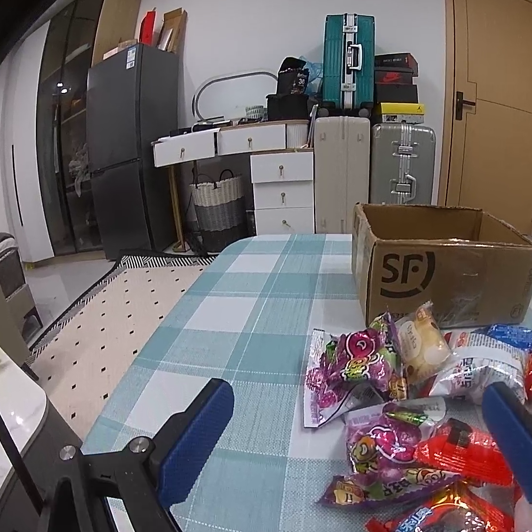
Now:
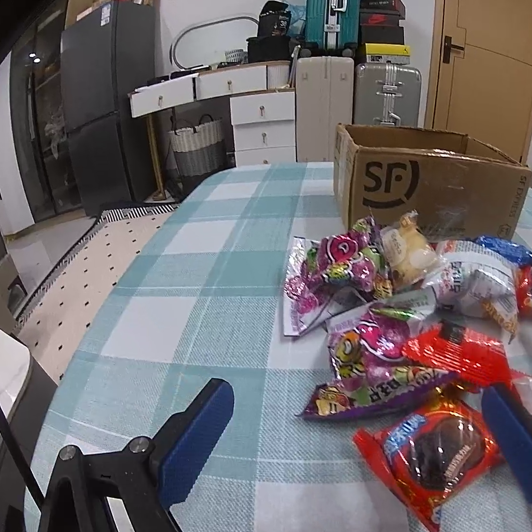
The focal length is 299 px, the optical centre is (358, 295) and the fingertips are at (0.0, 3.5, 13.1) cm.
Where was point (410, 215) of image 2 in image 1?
[425, 307]
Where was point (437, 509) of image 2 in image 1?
out of view
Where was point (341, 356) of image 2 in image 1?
[358, 455]
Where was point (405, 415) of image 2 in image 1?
[414, 508]
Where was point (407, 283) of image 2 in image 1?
[421, 378]
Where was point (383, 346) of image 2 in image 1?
[396, 450]
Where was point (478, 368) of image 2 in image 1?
[482, 467]
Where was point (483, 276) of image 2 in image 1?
[493, 371]
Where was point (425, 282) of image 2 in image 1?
[437, 379]
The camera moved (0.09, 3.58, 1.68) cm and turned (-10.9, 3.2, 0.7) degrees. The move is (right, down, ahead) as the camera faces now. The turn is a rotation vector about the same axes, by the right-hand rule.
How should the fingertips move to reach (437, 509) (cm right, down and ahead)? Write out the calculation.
Same point in image 1: out of view, so can't triangulate
Estimated depth ~ 12.1 cm
Right of the camera ~ 4.1 cm
Down from the camera ~ 11.1 cm
From the fingertips = (right, down, depth) - fingertips = (4.1, 11.1, 12.1) - (0.0, 3.5, 13.1) = (4.1, 7.6, -1.0) cm
Between the fingers? no
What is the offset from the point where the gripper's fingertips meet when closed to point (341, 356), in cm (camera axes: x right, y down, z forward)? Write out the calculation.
Same point in image 1: (358, 455)
Lens distortion: too large to triangulate
Estimated depth ~ 18.8 cm
Right of the camera = (x - centre x) * depth / focal length = (341 - 358) * 18.8 / 299 = -1.1 cm
Down from the camera = (y - centre y) * depth / focal length = (356 - 295) * 18.8 / 299 = 3.8 cm
From the fingertips = (right, down, depth) - fingertips = (-1.1, 3.8, 18.8) - (0.0, 3.5, 13.1) = (-1.1, 0.3, 5.7) cm
Between the fingers? no
